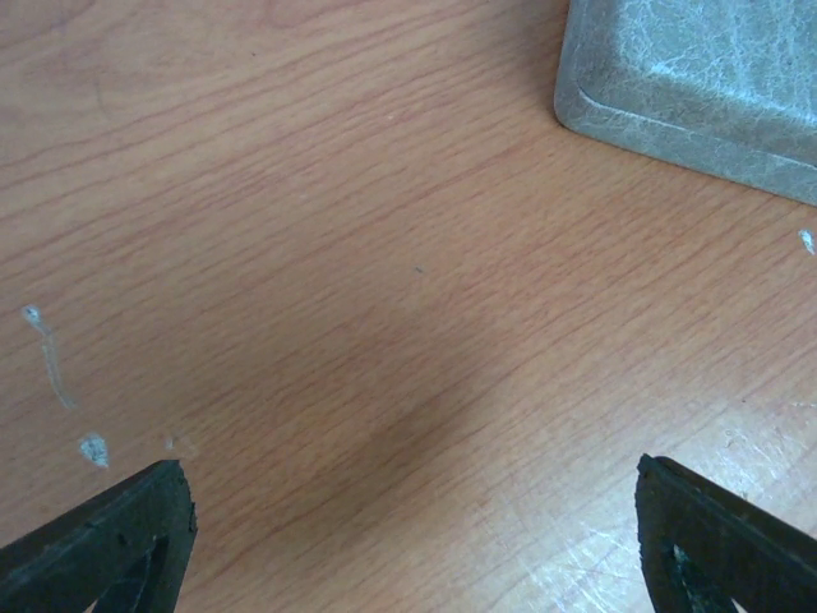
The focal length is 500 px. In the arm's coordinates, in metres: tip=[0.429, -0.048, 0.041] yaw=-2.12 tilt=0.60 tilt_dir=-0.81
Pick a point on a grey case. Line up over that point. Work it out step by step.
Grey case: pixel (702, 86)
Going straight down, the gripper lands at: (390, 466)
Gap right in the image ≈ 0.067 m
Gap up in the image ≈ 0.087 m
Image right, in the arm's axes = (cos(yaw), sin(yaw)) = (cos(-2.12), sin(-2.12)) = (-0.522, -0.853)
Image up, in the arm's axes = (-sin(yaw), cos(yaw)) = (0.853, -0.522)
Move = gap right × image right + gap up × image up = 0.067 × (-0.522, -0.853) + 0.087 × (0.853, -0.522) = (0.039, -0.103) m
Target = tip + move = (0.429, -0.048) + (0.039, -0.103) = (0.468, -0.151) m
Distance to move = √(0.039² + (-0.103)²) = 0.110 m
Lined up before moving (within 0.02 m)? 0.110 ≥ 0.02, so no
